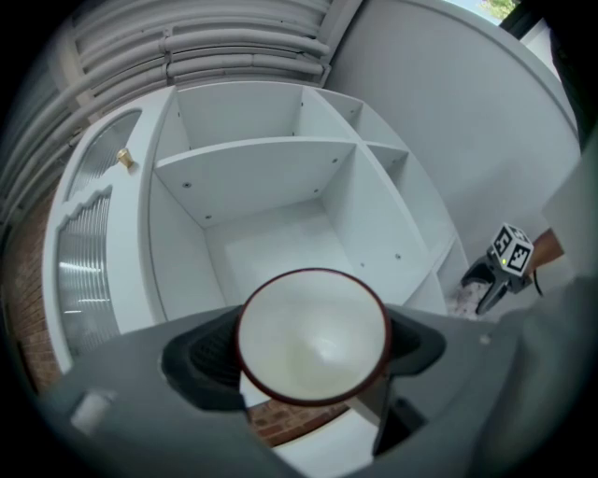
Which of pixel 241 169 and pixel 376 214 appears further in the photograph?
pixel 376 214

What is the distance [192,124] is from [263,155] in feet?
1.208

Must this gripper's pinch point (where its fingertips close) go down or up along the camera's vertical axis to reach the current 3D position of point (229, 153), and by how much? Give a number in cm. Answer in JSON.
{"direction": "up", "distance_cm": 18.8}

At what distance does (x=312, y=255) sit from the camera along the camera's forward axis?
44.0 centimetres

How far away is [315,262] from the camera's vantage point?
436mm

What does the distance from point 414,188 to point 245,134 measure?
0.683m

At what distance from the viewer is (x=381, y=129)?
0.464 meters

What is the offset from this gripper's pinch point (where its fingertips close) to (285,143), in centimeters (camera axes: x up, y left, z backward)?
(22.0, 4.3, -11.7)

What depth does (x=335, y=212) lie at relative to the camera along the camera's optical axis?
0.456 m

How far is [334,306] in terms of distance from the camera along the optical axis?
88mm

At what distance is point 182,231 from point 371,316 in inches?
12.05

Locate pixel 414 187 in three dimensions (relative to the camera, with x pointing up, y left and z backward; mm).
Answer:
(184, -414, -442)

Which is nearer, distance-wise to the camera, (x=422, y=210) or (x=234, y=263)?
(x=234, y=263)

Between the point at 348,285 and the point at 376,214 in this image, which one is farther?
the point at 376,214

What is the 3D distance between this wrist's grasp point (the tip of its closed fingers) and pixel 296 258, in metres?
0.315

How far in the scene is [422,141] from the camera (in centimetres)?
56.4

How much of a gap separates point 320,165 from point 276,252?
26.9cm

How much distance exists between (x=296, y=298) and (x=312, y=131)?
0.517 metres

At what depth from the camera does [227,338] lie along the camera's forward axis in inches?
2.59

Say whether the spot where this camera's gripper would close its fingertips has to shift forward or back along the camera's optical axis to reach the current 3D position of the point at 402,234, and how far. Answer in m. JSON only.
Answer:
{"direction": "forward", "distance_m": 0.163}

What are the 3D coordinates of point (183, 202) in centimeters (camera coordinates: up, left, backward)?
(6.8, 24.5, -23.1)

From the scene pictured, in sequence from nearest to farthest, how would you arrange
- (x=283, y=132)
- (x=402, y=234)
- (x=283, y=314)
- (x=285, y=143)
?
(x=283, y=314) → (x=285, y=143) → (x=402, y=234) → (x=283, y=132)

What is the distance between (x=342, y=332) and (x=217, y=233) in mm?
406

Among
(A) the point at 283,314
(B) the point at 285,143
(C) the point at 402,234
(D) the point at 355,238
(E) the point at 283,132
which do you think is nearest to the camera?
(A) the point at 283,314

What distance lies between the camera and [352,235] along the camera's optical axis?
1.378ft

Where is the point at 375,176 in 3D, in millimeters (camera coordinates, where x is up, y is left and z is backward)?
(133, -159, -288)

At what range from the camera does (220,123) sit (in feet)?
1.219
